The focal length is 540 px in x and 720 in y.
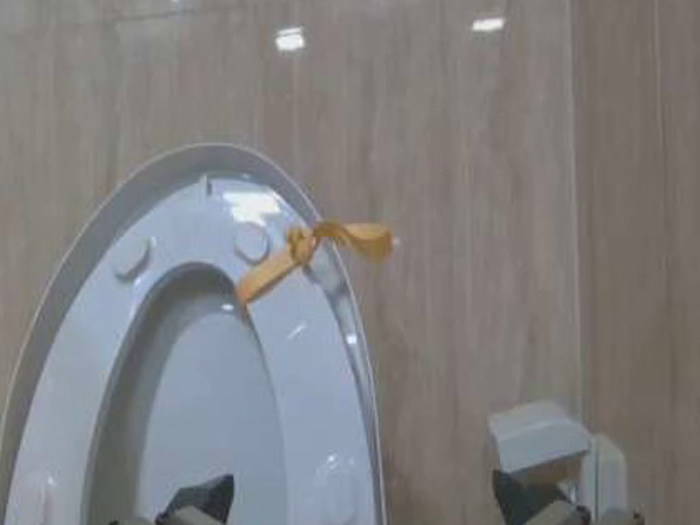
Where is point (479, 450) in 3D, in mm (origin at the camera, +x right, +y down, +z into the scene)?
(189, 206, 779)

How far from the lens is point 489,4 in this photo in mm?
812

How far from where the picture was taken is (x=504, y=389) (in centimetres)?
77.8

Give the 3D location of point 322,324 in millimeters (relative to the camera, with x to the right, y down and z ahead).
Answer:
(-26, 44, 509)

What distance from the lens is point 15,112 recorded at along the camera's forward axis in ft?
2.886

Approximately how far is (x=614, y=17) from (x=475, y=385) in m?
0.393

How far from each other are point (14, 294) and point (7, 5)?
0.346m

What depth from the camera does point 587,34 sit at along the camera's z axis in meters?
0.742

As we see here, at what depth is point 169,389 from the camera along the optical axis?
560 millimetres

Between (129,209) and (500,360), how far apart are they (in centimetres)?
51.8

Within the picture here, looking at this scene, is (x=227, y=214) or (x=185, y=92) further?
(x=185, y=92)

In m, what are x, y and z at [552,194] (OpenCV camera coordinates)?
(0.289, -0.072, 0.786)

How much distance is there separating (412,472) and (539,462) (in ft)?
0.686

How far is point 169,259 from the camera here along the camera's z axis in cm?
55.1

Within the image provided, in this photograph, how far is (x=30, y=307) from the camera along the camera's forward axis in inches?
33.71

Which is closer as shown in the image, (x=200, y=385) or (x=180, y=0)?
(x=200, y=385)

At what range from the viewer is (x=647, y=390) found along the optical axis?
0.576 meters

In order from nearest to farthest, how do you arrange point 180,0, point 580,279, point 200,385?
point 200,385, point 580,279, point 180,0

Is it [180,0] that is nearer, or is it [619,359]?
[619,359]

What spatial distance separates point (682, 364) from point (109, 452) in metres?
0.557

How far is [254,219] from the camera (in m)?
0.549

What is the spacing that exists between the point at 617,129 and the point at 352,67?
368 millimetres

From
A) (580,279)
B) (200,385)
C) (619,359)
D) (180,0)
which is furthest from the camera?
(180,0)
